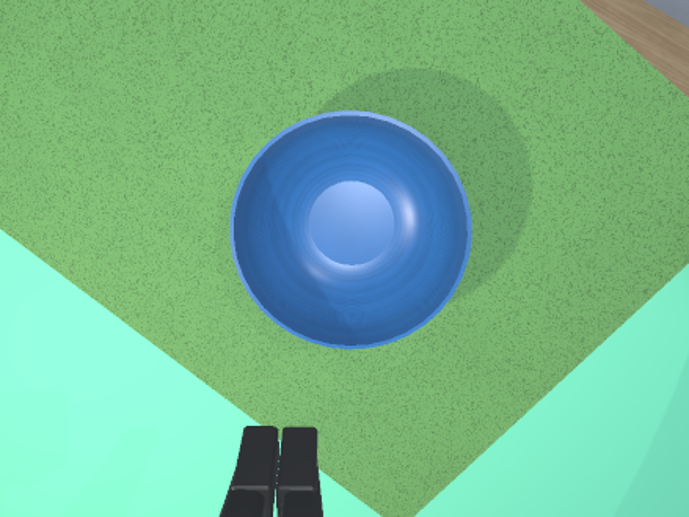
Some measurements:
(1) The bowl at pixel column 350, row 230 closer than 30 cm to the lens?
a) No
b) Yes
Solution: a) No
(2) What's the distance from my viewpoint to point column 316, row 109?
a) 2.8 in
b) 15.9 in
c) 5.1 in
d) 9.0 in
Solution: b) 15.9 in
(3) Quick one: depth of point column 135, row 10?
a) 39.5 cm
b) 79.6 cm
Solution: a) 39.5 cm
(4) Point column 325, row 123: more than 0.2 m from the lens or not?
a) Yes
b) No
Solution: a) Yes
